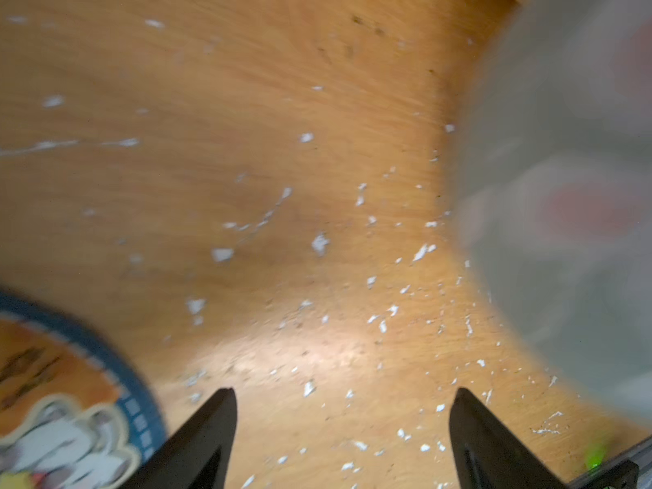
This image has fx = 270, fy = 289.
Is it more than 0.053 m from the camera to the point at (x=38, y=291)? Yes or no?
yes
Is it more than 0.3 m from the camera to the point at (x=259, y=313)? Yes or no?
no
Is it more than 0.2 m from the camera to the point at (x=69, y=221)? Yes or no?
no
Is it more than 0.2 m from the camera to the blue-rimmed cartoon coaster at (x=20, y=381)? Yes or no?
no
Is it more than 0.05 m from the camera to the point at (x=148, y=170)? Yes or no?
yes
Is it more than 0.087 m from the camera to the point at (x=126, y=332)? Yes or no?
yes
